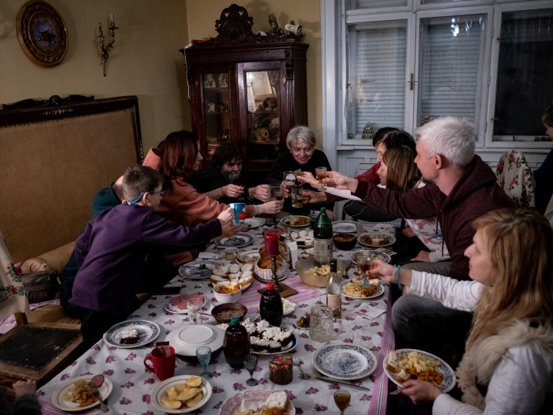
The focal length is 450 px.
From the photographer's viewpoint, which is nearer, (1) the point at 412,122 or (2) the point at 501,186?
(2) the point at 501,186

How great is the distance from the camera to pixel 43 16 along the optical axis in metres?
3.40

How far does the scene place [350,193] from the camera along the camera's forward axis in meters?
3.07

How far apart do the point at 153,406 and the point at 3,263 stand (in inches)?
58.6

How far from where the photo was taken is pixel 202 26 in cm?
533

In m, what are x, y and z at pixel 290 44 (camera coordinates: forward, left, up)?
(4.50, -0.14, 1.62)

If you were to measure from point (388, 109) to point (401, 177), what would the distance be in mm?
2384

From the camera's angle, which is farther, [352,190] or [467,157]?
[352,190]

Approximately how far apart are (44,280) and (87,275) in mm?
926

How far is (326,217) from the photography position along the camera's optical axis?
2.52 metres

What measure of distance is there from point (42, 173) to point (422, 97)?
3.91m

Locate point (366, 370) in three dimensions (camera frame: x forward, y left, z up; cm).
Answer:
(161, -32, -58)

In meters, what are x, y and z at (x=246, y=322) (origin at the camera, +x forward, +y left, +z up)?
(1.85, 0.12, -0.47)

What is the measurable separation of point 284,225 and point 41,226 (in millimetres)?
1809

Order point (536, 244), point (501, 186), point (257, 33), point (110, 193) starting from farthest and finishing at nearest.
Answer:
point (257, 33) > point (501, 186) > point (110, 193) > point (536, 244)

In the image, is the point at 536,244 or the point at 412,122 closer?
the point at 536,244

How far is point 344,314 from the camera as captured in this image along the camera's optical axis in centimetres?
201

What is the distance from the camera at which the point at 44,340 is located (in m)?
2.42

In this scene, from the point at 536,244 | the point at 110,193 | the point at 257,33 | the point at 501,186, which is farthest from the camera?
the point at 257,33

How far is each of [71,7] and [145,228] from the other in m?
2.49

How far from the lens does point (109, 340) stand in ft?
6.01

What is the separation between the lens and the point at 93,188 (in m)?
3.84

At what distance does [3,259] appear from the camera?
2.44 meters
